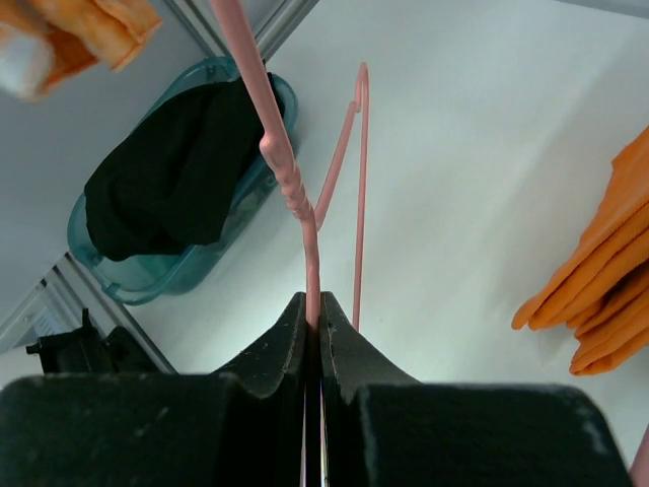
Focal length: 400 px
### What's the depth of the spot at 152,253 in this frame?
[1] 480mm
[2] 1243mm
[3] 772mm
[1]

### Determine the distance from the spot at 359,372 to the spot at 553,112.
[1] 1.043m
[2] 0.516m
[2]

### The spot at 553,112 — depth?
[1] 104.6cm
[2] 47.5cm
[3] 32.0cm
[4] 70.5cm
[2]

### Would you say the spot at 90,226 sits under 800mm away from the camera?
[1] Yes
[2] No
[1]

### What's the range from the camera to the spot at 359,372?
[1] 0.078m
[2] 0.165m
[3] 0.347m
[1]

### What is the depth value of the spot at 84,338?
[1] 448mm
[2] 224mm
[1]

